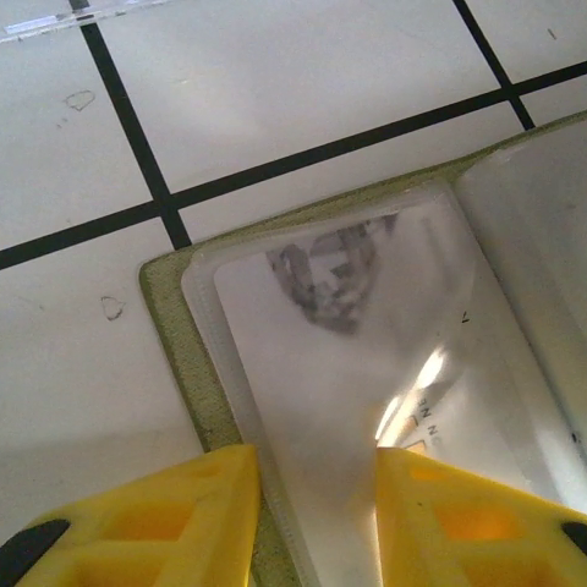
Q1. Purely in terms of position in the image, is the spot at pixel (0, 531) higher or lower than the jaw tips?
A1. Lower.

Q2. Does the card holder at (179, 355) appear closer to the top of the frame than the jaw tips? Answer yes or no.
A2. Yes.

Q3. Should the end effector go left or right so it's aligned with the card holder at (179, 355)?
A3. Left.

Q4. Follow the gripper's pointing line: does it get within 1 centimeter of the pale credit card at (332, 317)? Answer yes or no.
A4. No.

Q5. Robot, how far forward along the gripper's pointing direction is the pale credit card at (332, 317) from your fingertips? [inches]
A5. Roughly 0.8 inches.

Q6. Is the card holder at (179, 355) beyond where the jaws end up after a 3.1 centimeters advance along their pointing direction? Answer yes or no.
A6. No.

